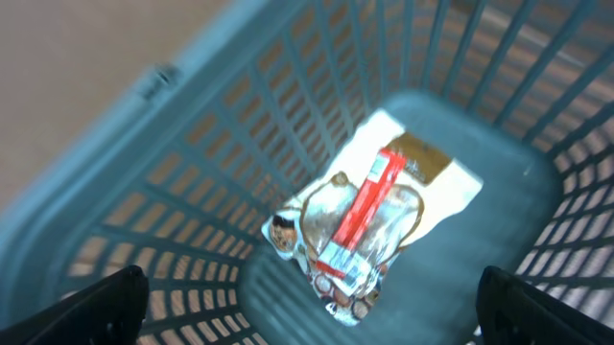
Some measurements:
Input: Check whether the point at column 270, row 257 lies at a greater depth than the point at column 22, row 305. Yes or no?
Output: yes
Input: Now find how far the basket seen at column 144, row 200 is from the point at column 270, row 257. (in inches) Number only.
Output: 7.7
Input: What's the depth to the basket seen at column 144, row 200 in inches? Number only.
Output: 8.6
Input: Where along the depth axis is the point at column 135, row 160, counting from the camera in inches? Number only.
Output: 7.7
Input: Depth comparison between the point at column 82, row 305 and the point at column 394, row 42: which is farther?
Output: point at column 394, row 42
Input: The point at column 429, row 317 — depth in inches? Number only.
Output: 12.9
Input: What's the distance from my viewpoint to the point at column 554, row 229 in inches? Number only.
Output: 11.8
